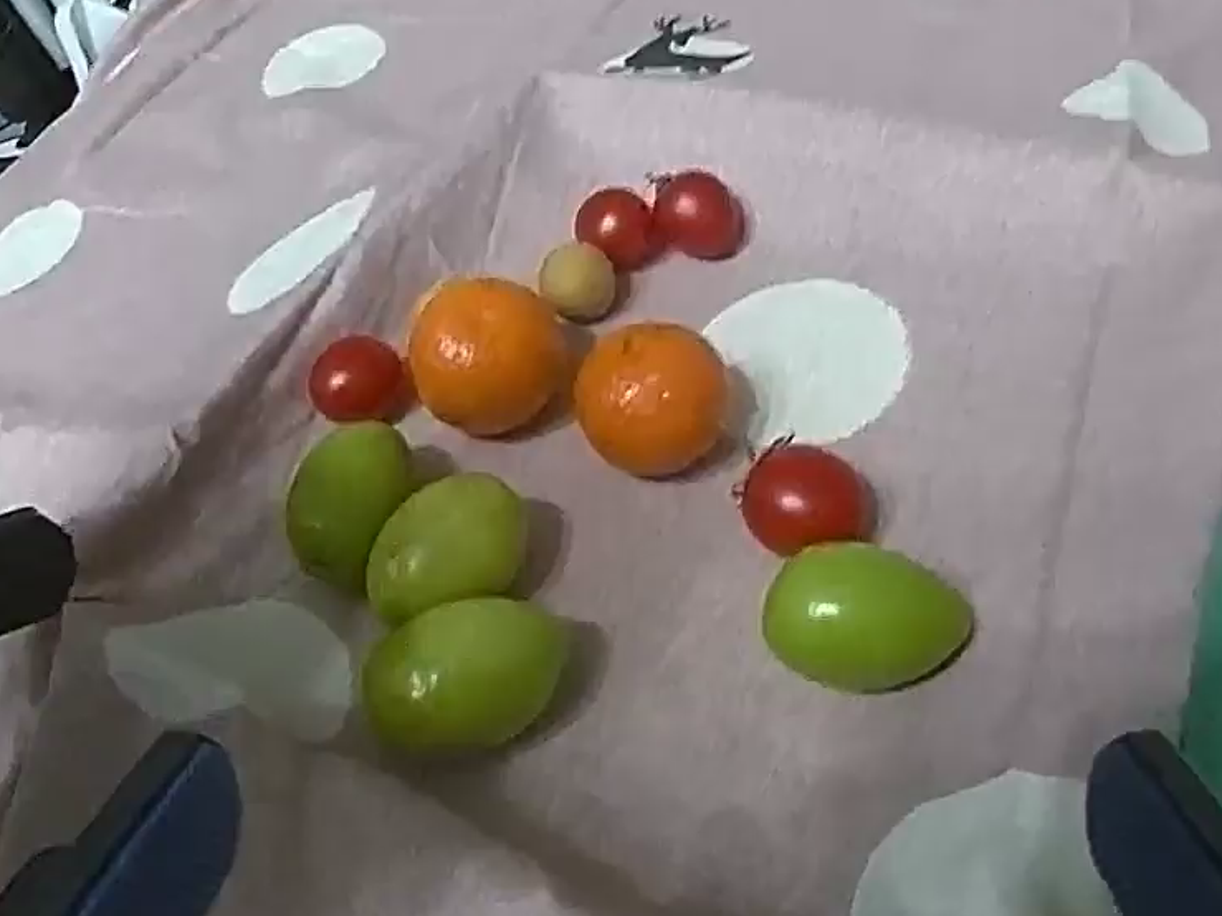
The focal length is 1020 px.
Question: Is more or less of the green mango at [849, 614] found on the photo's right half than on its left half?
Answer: More.

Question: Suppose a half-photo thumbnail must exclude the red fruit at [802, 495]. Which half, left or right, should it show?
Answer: Left.

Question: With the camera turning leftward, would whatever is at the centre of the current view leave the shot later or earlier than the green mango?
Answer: Later.

